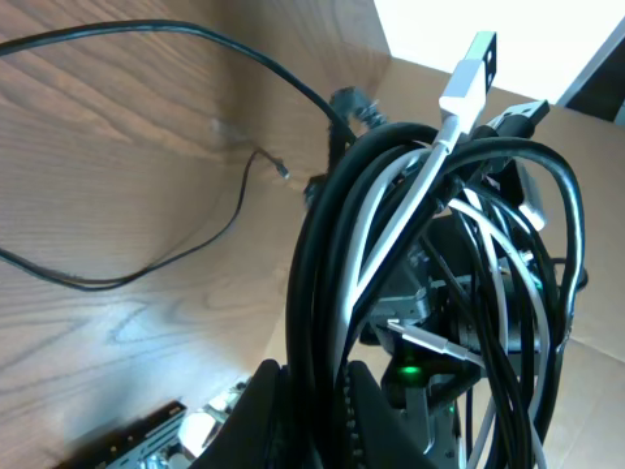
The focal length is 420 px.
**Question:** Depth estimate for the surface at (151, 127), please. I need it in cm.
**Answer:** 38.6 cm

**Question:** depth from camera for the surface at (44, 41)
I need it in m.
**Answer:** 0.270 m

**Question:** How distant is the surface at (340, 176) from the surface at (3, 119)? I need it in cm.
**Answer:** 27.3 cm

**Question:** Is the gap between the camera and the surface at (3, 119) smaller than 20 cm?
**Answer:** No

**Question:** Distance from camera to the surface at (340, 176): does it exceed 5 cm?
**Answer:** Yes

